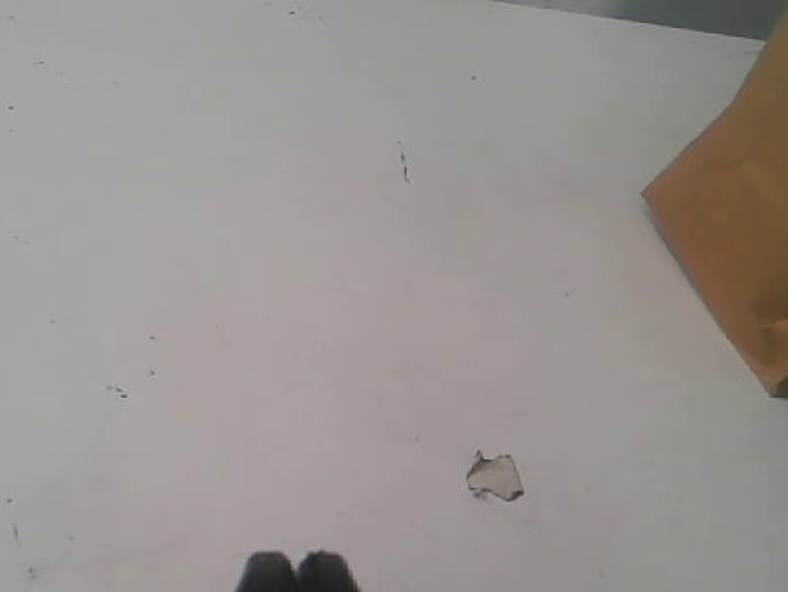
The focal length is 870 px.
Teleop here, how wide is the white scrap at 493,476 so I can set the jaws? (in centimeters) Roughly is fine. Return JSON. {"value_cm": 2}
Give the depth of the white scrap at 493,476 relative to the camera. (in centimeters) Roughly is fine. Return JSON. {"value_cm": 32}
